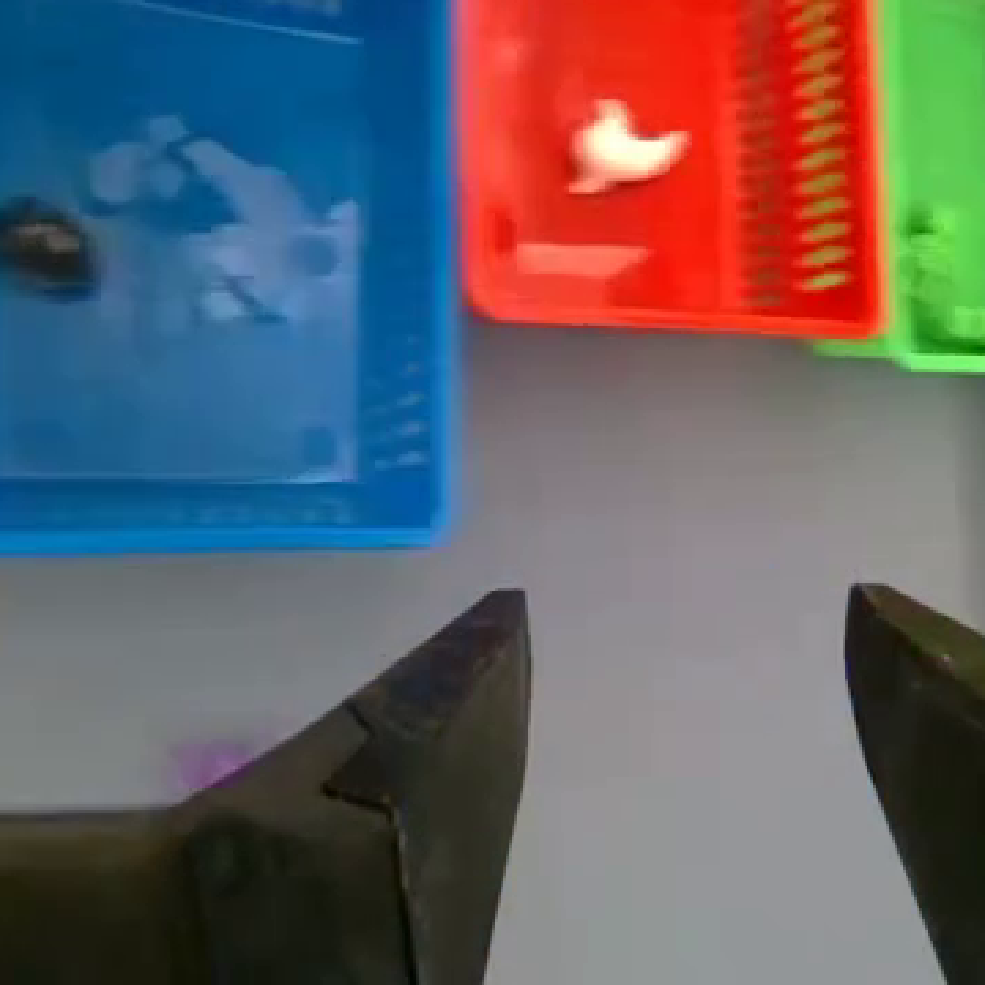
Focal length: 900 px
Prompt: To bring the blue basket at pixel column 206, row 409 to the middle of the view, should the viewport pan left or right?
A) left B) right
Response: A

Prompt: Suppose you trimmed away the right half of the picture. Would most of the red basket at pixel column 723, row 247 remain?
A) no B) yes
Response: A

